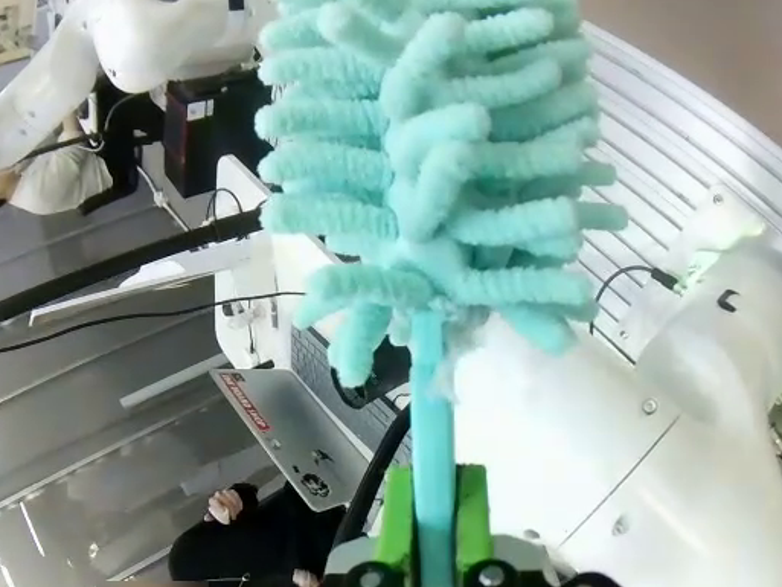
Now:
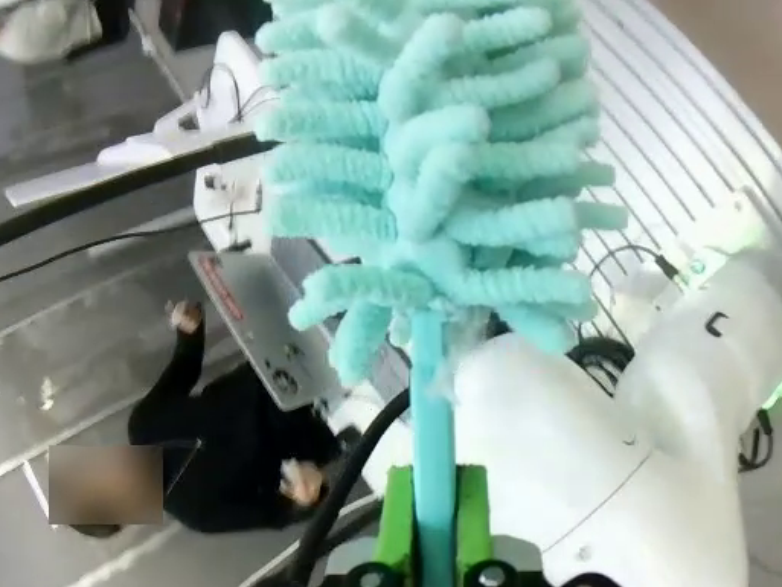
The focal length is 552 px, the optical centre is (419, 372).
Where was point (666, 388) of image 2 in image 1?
[679, 360]
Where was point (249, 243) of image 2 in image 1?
[271, 363]
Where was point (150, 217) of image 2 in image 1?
[179, 368]
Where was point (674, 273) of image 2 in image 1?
[672, 282]
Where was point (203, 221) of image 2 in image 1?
[226, 351]
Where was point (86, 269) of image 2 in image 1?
[120, 420]
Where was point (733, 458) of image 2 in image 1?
[767, 412]
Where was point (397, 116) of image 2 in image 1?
moved
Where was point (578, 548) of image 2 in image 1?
[612, 518]
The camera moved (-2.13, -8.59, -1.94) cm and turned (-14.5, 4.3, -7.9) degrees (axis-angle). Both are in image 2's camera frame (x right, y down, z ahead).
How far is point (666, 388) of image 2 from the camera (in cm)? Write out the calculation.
Match in image 1: (679, 360)
Lens distortion: too large to triangulate
Depth by eye ≈ 37.3 cm
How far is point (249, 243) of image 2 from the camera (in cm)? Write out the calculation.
Match in image 1: (271, 363)
Lens distortion: too large to triangulate
Depth by eye ≈ 114.2 cm
